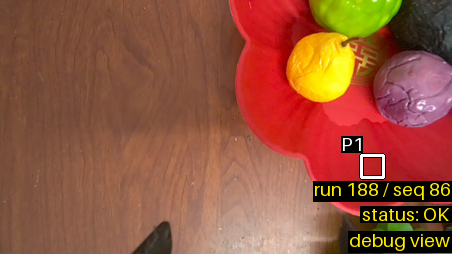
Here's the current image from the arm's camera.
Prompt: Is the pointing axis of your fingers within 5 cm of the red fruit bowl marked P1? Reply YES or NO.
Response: NO

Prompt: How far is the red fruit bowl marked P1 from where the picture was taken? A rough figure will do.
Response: The red fruit bowl marked P1 sits 18 cm from the camera.

